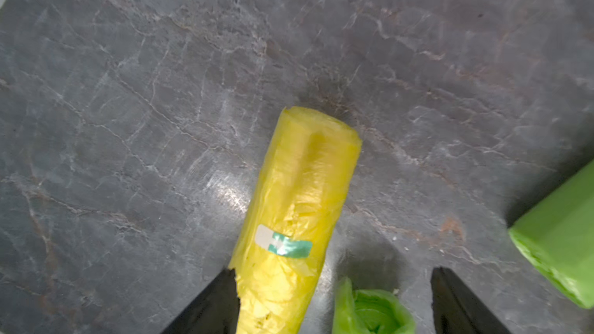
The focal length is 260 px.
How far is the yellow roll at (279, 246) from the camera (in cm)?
13.7
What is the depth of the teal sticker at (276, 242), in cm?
13.2
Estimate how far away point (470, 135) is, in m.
0.176
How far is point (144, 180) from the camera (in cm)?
17.5
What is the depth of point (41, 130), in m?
0.170
